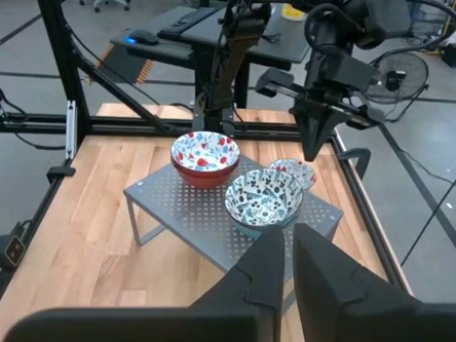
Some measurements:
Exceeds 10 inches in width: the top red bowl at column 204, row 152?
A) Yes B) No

B

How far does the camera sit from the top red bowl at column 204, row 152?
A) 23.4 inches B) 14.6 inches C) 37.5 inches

A

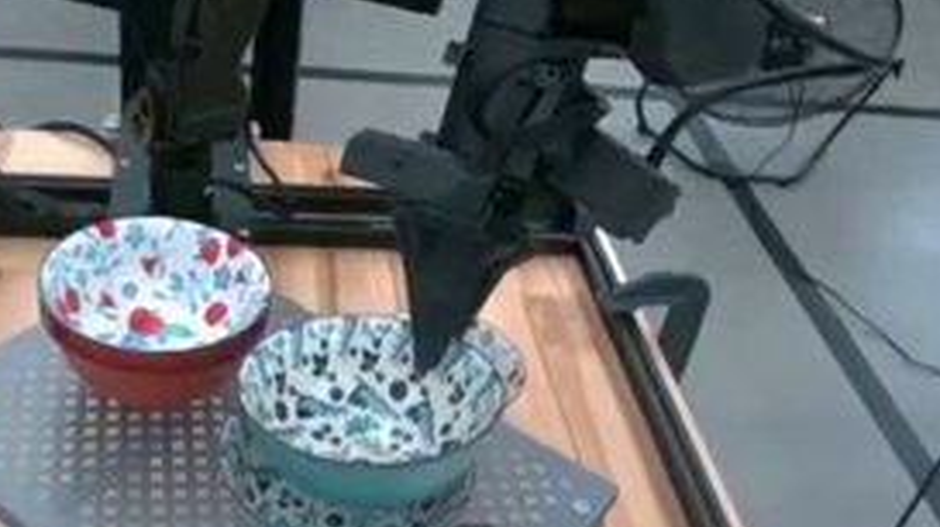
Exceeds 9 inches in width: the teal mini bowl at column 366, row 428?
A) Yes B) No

B

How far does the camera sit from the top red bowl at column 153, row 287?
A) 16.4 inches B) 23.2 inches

B

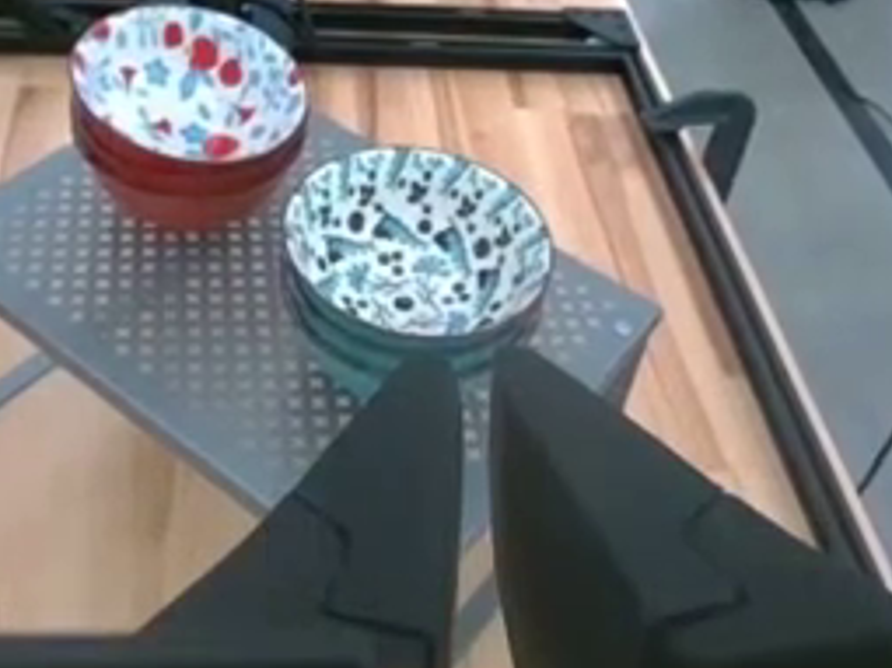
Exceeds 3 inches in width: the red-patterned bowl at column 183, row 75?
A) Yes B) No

A

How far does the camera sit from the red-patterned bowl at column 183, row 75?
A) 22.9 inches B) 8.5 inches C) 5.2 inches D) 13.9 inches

A

